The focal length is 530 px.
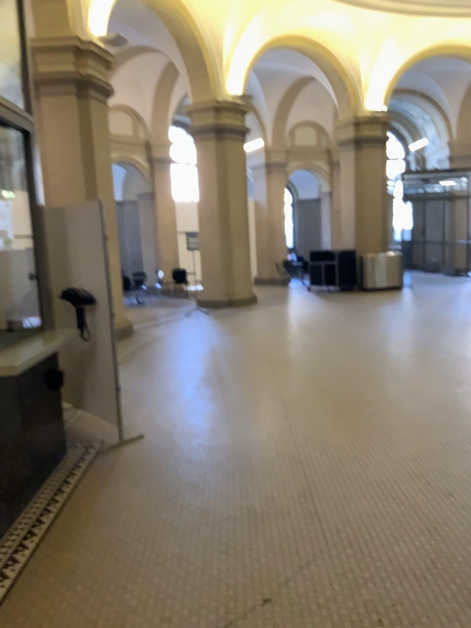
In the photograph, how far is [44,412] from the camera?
3.69 meters

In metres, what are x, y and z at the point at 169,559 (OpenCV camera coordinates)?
(-0.32, 1.24, 2.60)

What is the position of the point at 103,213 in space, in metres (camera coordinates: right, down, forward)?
(-1.03, -0.73, 4.12)

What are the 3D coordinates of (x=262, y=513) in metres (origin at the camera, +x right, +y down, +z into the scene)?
(0.16, 1.16, 2.98)

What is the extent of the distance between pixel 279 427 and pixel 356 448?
710 mm

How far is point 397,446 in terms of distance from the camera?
3.78 metres

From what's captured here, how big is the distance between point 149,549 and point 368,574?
1.08 meters

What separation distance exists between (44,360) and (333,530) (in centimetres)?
224

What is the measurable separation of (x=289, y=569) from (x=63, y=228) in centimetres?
329

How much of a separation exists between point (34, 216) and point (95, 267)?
30.4 inches

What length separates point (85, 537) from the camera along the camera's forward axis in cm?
283

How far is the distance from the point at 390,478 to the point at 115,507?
1.70 meters

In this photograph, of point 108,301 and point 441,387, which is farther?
point 441,387

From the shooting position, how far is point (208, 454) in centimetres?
383

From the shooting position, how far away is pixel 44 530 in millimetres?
2930

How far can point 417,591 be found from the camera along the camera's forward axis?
7.54ft

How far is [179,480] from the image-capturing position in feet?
11.2

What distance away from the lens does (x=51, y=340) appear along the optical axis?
3.76 m

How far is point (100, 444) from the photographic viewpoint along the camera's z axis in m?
4.11
